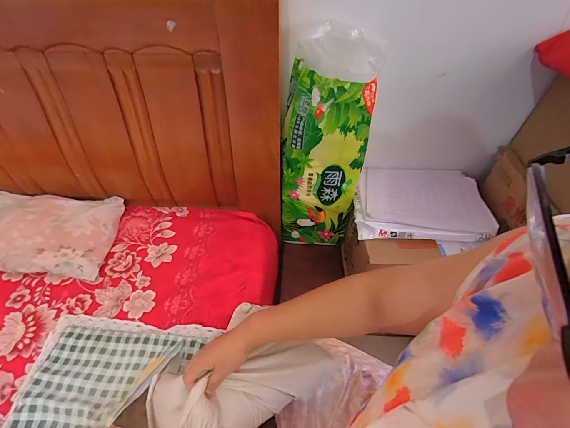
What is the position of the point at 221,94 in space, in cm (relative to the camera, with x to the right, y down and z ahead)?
(-13.7, -25.7, 64.2)

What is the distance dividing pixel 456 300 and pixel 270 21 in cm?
54.9

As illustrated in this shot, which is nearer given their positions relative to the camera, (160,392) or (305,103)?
(160,392)

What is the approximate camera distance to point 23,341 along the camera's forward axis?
644mm

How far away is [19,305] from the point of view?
69.5 cm

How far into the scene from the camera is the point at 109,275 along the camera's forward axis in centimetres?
75.1

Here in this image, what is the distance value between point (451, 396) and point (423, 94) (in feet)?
2.192

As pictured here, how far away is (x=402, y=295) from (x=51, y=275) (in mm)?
824

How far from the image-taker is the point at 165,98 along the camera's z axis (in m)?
0.646

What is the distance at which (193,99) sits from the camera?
645 mm

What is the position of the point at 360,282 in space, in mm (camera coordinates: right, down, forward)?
(116, 106, 458)

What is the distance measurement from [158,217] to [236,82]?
18.11 inches

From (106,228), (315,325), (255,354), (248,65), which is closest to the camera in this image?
(315,325)

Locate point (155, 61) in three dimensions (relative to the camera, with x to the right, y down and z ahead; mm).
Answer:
(-259, -304, 595)

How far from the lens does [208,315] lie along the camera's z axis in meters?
0.682

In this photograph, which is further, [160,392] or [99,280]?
[99,280]

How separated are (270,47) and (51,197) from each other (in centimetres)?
72.1

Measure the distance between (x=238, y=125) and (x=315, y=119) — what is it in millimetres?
175

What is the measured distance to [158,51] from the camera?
58.7cm

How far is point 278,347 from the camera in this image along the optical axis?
1.739 ft

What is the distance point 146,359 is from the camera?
0.614m

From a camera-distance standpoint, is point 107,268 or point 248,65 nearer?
point 248,65

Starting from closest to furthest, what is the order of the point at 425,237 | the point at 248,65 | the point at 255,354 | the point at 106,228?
the point at 255,354 → the point at 248,65 → the point at 425,237 → the point at 106,228
